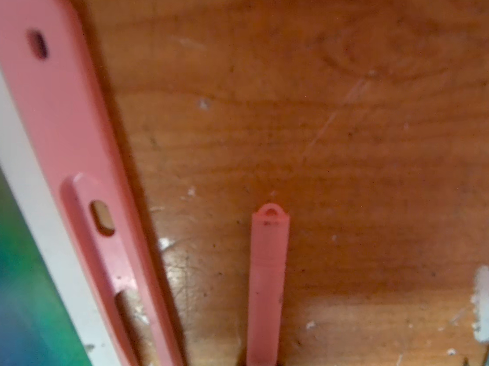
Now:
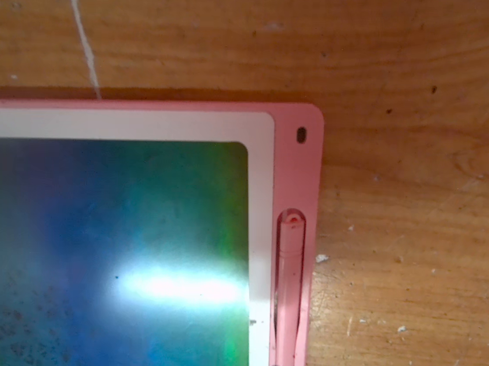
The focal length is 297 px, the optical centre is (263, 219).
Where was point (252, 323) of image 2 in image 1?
[90, 348]
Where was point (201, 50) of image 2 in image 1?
out of view
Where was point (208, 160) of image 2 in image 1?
out of view
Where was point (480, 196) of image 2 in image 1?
[379, 107]
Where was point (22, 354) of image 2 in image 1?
out of view
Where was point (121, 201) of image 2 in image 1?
out of view
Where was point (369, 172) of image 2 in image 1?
[188, 94]
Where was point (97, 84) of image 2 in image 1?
out of view
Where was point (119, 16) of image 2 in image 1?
out of view
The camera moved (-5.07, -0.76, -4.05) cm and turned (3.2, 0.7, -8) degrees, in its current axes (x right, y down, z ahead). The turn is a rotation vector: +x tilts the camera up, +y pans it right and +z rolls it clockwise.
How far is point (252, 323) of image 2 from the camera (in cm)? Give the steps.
Match in image 1: (90, 348)
Lens distortion: small, but non-square pixels can throw off triangulation
Estimated depth ≈ 12.4 cm
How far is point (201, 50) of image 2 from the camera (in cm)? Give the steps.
Match in image 1: out of view, so can't triangulate
Estimated depth ≈ 9.4 cm
